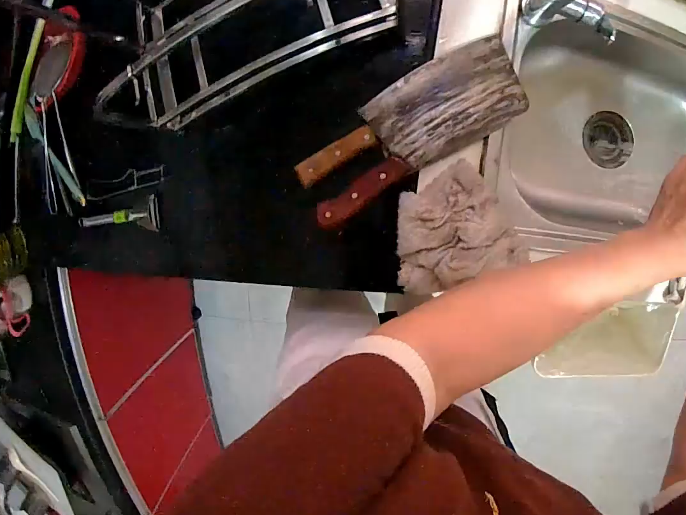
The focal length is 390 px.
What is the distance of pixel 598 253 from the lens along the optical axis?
0.843 ft

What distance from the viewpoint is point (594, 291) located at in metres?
0.253

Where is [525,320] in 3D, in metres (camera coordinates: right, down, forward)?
(0.128, 0.045, 0.255)

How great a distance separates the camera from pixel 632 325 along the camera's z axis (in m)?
0.621

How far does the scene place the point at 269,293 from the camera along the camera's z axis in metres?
1.405

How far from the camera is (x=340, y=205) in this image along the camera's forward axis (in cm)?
47.2

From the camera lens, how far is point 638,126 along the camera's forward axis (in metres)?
0.532

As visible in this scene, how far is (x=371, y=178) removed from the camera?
1.524ft

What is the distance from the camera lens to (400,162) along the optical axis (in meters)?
0.458

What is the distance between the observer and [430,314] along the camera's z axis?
0.266m
